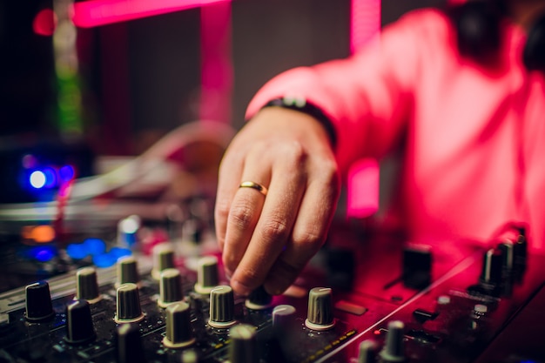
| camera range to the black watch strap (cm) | 47 |
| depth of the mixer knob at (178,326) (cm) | 32 |
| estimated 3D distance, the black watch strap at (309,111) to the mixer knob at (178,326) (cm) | 21 |
